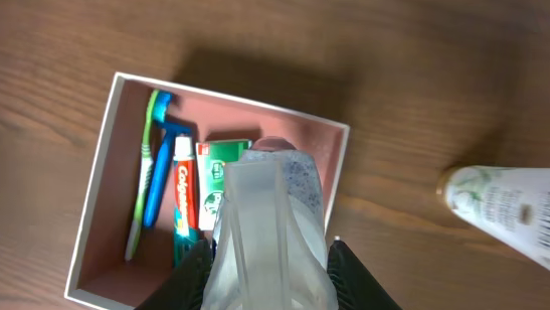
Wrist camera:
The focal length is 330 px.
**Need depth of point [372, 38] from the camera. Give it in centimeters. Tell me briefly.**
Roughly 32.7 centimeters from the viewpoint.

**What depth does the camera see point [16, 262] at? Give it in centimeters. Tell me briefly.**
Somewhere near 37.0 centimeters.

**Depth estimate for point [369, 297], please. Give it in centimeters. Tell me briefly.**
Estimated at 6.4 centimeters.

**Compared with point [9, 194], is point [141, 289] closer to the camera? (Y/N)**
Y

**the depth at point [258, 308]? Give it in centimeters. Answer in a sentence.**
Point [258, 308] sits about 7.1 centimeters away.

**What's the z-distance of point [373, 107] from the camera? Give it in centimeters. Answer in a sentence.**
It's roughly 32.8 centimeters from the lens.

